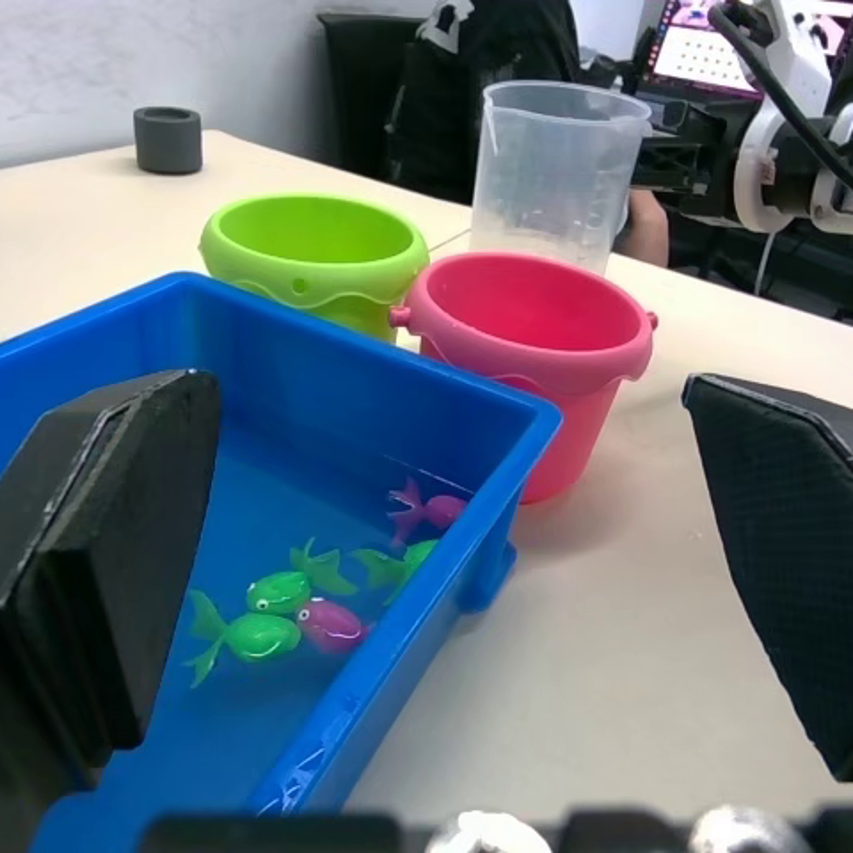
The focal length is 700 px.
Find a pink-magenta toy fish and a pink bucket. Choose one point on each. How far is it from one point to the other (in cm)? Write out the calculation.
Pink-magenta toy fish: pixel (324, 621), depth ~ 25.9 cm
Pink bucket: pixel (534, 324), depth ~ 39.6 cm
Offset in the image plane ~ 16.4 cm
Depth offset = 39.6 - 25.9 = 13.7 cm
Straight-line distance = sqrt(offset in the image plane**2 + depth offset**2) = sqrt(16.4**2 + 13.7**2) = 21.4 cm
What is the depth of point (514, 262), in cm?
39.1
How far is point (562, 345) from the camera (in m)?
0.391
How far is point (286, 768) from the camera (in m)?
0.149
